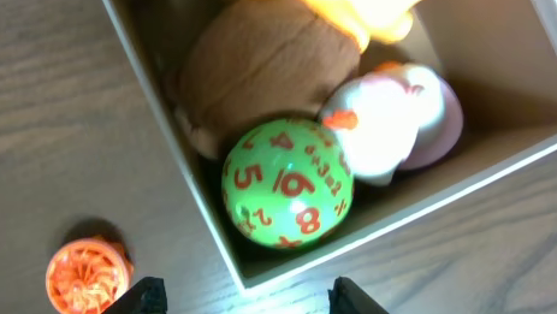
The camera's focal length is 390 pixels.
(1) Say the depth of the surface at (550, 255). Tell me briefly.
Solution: Close to 29.3 centimeters.
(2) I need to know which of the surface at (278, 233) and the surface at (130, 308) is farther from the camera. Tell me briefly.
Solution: Probably the surface at (278, 233).
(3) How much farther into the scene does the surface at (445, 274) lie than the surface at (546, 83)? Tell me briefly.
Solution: Around 7.1 centimeters, I think.
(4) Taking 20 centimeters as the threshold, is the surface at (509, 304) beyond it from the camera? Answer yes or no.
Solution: yes
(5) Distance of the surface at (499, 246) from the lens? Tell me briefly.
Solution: I'd say 28.9 centimeters.
